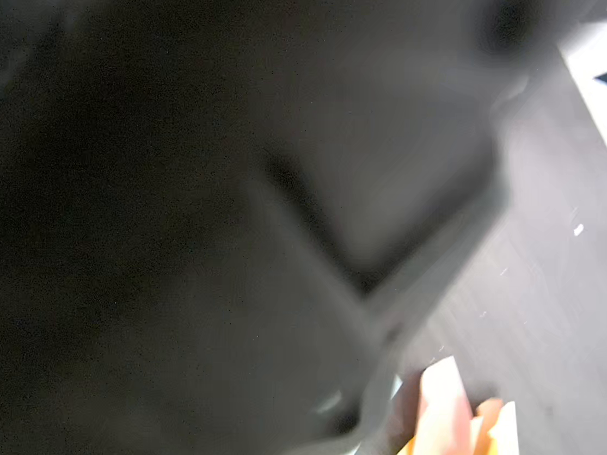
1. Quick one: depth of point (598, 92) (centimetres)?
51.3 cm.
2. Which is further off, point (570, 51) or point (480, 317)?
Point (570, 51).
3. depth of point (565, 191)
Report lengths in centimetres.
46.5 cm.
